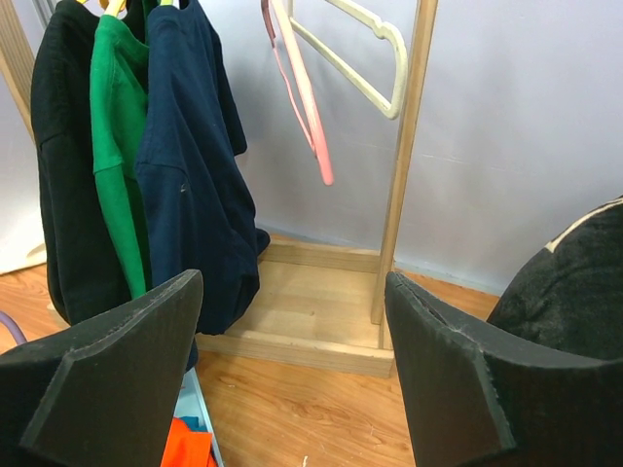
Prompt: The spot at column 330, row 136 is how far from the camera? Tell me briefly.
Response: That's 699 millimetres.

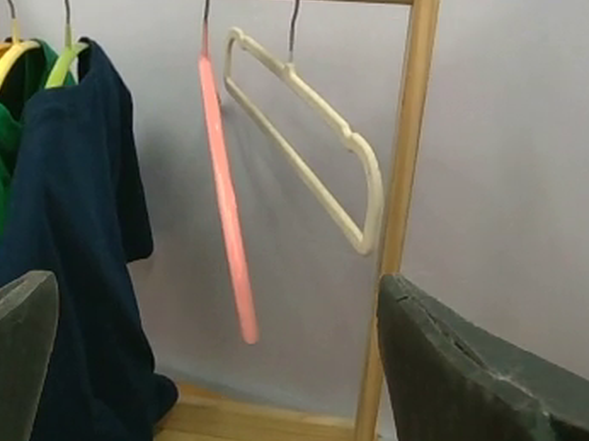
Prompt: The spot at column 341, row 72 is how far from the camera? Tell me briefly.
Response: That's 698 millimetres.

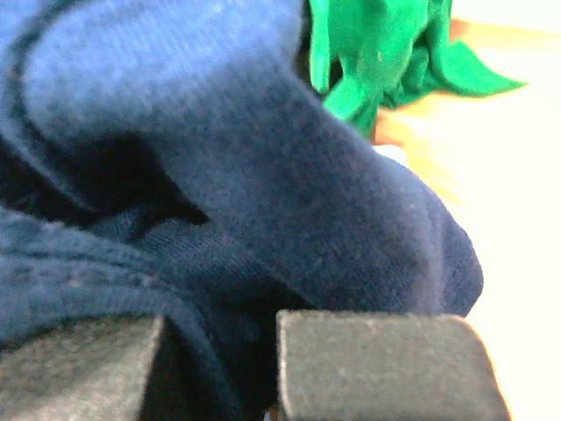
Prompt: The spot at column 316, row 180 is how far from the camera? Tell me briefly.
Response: That's 66 millimetres.

